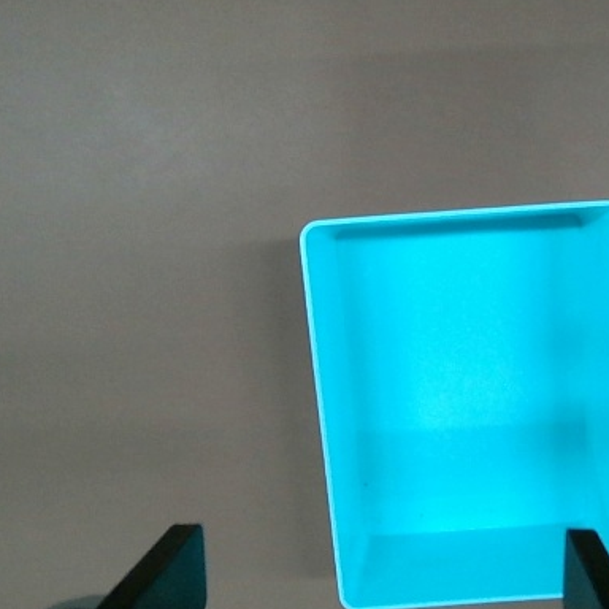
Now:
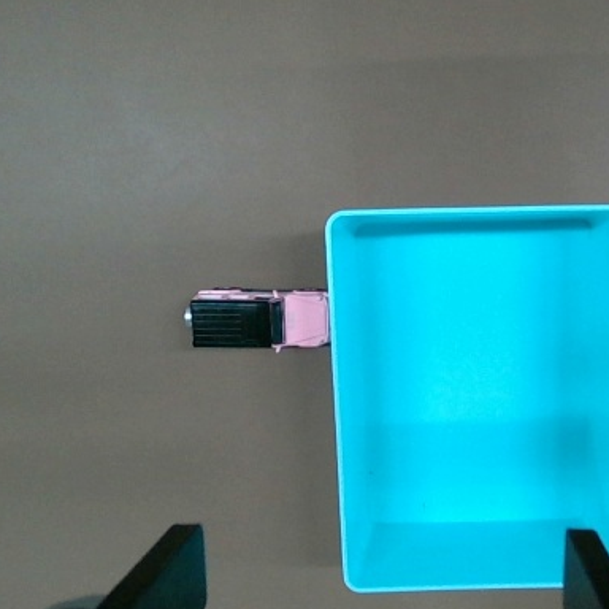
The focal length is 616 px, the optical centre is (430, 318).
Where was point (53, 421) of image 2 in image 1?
[39, 423]
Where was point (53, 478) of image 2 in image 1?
[39, 482]
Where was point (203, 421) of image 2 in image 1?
[195, 424]
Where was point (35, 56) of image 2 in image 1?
[20, 41]
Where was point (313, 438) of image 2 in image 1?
[309, 444]
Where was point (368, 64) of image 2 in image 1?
[370, 53]
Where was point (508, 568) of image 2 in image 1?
[511, 583]
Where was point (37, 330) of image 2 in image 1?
[22, 329]
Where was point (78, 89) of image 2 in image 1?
[65, 77]
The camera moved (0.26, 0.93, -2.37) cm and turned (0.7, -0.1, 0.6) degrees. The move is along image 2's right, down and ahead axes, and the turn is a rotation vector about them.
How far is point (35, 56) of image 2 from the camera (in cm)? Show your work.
In image 1: (20, 41)
Lens distortion: too large to triangulate
Depth by eye ≈ 53.8 cm
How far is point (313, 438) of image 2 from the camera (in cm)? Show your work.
In image 1: (309, 444)
Lens distortion: small
With the camera's turn undone = (309, 444) rotated by (-0.7, 0.1, -0.6) degrees = (311, 453)
Shift in y = 453 − 438 = 15 px
Pixels from centre = 453 − 318 = 135 px
Depth = (focal length × move down − pixels from centre × move ahead) ÷ shift = (616 × 0.93 − 135 × (-2.37)) ÷ 15 = (572.88 − (-319.95)) ÷ 15 = 892.83 ÷ 15 = 59.5 cm
